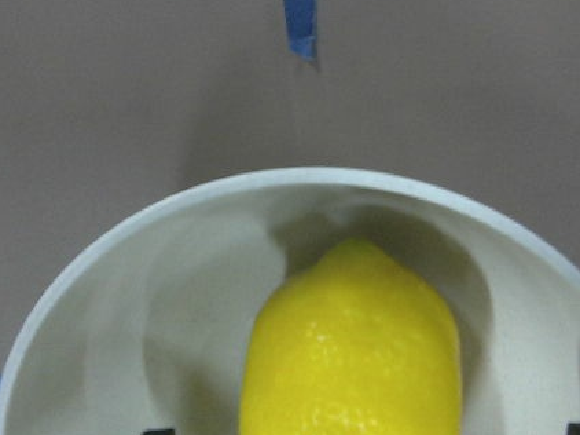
how far away is the lemon near (351, 398) from the camera in this shot
Answer:
6.0 inches.
how far between the surface at (388, 88) and the lemon near (351, 398)
Answer:
3.5 inches.
Depth estimate for the surface at (388, 88), please.
Answer:
7.4 inches.
Pick the farther one: the surface at (234, 387) or the surface at (105, 423).
Answer:
The surface at (234, 387).
what is distance of the surface at (164, 377) to the camera
Answer:
7.9 inches.
Is the surface at (271, 404) out past 10 inches from the camera? True or false?
Answer:
False.
